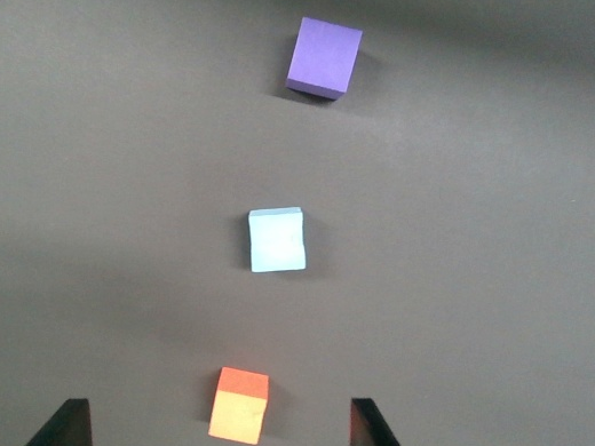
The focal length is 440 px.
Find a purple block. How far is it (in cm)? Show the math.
Position in the image: (325, 50)
Opposite edges: (295, 51), (352, 66)
Apparent size = √((352 - 295)² + (66 - 51)²) = 59 px
Actual size ≈ 5.9 cm
Depth = focal length × actual size / apparent size = 440 × 5.9 / 59 = 44.0 cm
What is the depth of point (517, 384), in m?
0.56
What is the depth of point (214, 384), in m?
0.58
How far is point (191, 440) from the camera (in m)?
0.60
